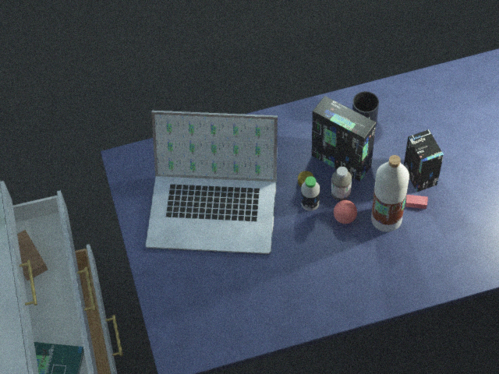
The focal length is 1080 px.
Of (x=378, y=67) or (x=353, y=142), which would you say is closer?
(x=353, y=142)

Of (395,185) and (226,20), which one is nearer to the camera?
(395,185)

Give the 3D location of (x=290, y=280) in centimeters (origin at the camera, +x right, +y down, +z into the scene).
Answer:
(11.4, 25.9, 301.8)

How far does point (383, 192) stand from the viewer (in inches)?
114.85

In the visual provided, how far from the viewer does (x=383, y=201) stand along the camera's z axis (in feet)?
9.680

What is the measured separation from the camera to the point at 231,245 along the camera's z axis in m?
3.069

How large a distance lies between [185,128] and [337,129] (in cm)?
43.4

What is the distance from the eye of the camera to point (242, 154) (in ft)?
10.269

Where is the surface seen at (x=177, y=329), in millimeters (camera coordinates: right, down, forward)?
(-196, 390, 2953)

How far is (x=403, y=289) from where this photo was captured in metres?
2.990

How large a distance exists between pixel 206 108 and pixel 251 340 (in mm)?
1570

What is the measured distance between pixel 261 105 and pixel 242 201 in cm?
122.2

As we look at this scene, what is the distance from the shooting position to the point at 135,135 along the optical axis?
4255 mm

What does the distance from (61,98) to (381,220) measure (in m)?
1.792

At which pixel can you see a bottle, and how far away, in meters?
(310, 194), 3.055 meters

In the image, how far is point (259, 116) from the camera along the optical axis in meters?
3.055

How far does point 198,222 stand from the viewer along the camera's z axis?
10.209 feet

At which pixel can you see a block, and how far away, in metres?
(416, 201), 3.108 metres

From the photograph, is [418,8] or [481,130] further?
[418,8]
